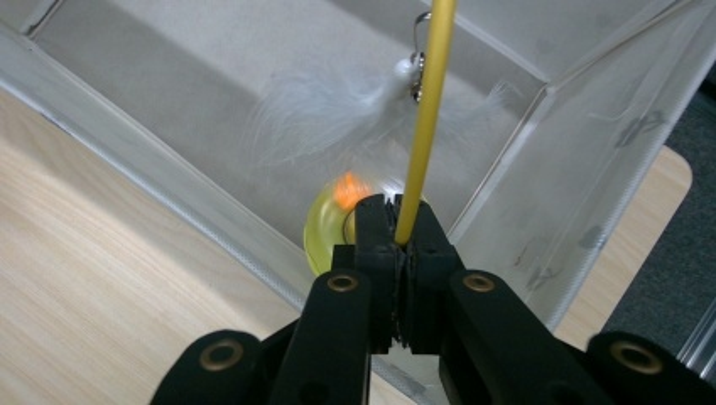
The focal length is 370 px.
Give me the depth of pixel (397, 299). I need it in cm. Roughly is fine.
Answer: About 9 cm.
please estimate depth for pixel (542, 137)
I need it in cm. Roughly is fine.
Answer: About 30 cm.
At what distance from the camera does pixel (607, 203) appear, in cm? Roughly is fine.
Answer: About 16 cm.
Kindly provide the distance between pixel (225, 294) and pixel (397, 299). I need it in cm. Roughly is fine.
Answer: About 29 cm.
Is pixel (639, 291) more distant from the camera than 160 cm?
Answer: No.
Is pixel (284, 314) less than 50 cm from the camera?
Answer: Yes.
